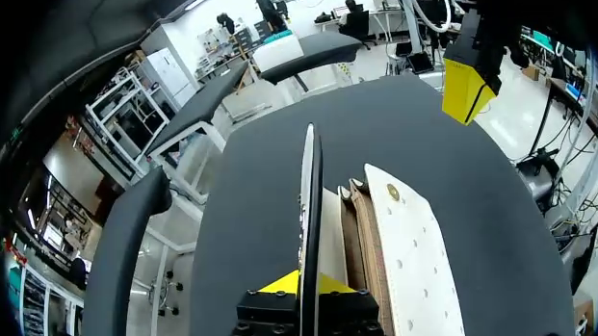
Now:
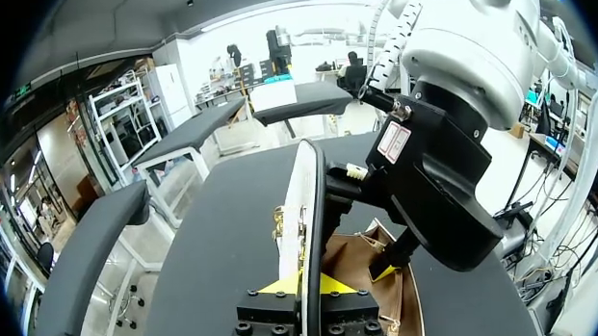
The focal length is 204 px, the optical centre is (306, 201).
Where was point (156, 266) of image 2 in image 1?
[189, 246]
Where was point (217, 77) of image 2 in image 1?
[213, 48]
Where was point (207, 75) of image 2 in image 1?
[203, 49]
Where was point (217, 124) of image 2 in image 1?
[223, 94]
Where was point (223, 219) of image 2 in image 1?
[250, 190]
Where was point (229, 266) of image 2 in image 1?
[266, 241]
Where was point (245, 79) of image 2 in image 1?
[243, 44]
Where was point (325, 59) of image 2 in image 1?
[323, 10]
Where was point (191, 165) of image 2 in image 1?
[205, 138]
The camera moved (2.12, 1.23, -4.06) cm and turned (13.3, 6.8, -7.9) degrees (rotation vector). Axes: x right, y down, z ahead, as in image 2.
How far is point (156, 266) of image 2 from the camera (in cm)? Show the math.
Match in image 1: (189, 246)
Lens distortion: too large to triangulate
Estimated depth ≈ 128.9 cm
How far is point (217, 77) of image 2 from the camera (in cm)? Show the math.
Match in image 1: (213, 48)
Lens distortion: too large to triangulate
Estimated depth ≈ 426.8 cm
